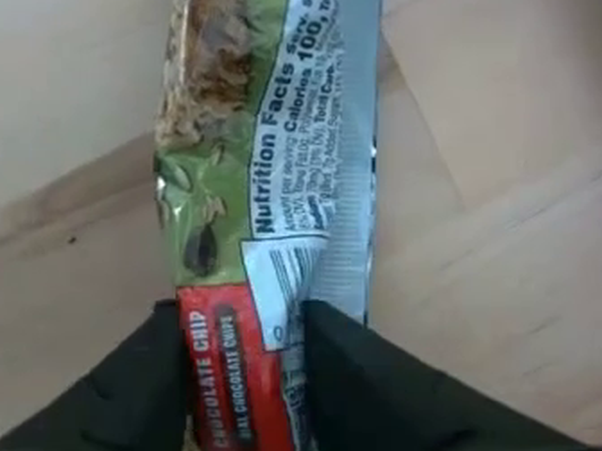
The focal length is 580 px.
**Question:** Let me know the depth of the spot at (101, 399).
**Answer:** 6.5 cm

**Question:** What's the as-the-crow-flies distance from the spot at (550, 407) to the spot at (101, 399)?
**Answer:** 9.7 cm

**Question:** Which is the far one, the spot at (183, 405) or the spot at (545, 303)?
**Answer:** The spot at (545, 303)

